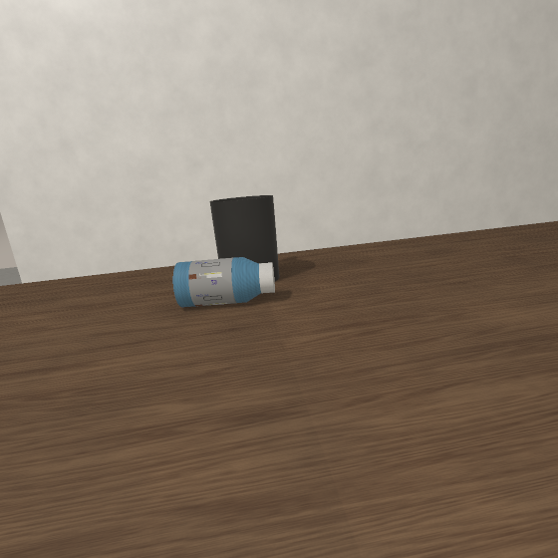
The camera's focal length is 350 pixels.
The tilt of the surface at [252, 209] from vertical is 0 degrees.
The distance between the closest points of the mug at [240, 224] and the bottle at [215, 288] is 0.020 meters.
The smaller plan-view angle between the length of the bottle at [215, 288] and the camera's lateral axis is 1 degree.
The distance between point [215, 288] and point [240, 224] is 0.085 meters.
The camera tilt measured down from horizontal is 16 degrees.
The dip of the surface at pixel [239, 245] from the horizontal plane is 89 degrees.
